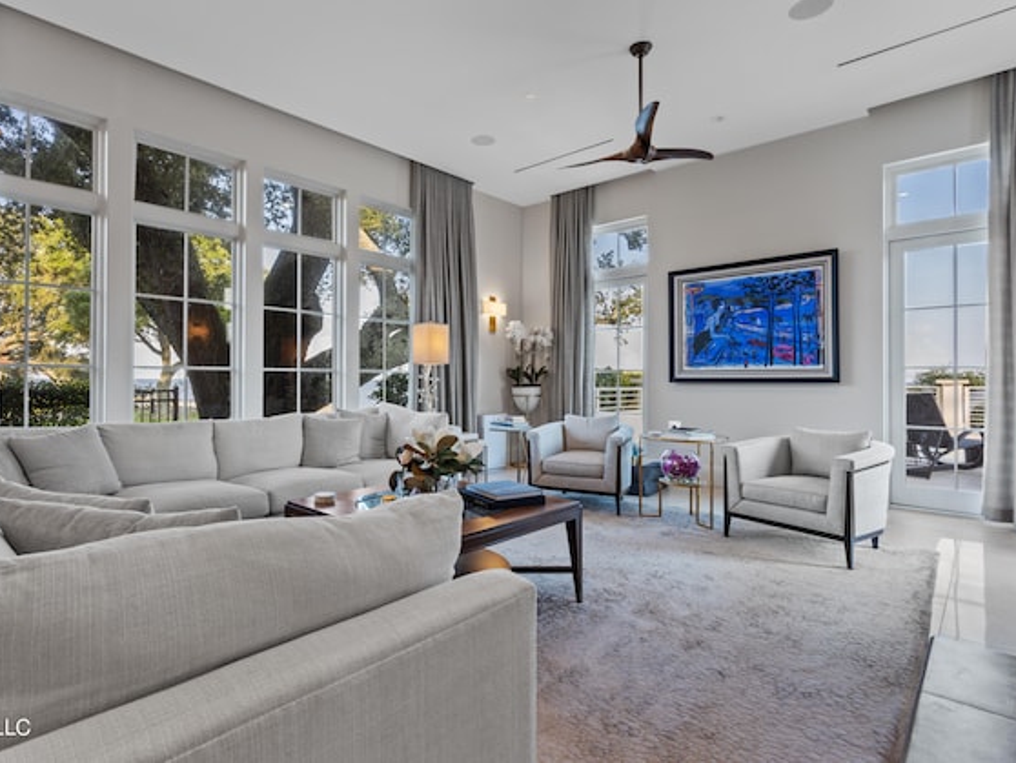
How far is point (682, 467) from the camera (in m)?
4.33
